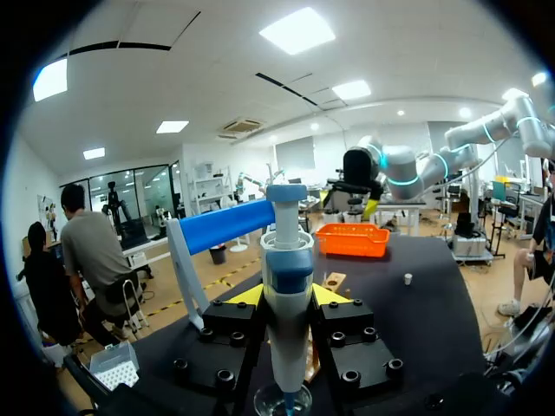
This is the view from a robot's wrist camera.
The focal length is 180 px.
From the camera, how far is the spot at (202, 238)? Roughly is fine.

0.3 m

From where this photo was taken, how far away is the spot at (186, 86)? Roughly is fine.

1.7 m

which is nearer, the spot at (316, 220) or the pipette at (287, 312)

the pipette at (287, 312)

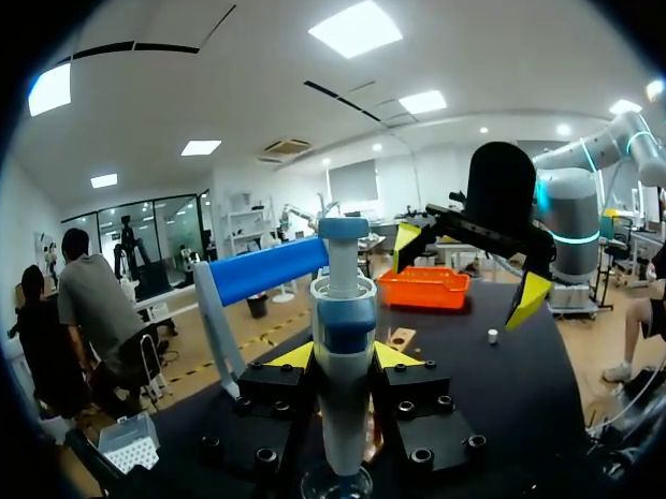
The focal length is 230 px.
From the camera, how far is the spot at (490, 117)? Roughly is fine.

2.6 m

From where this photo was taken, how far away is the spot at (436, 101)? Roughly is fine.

2.4 m

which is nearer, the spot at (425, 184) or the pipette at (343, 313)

the pipette at (343, 313)

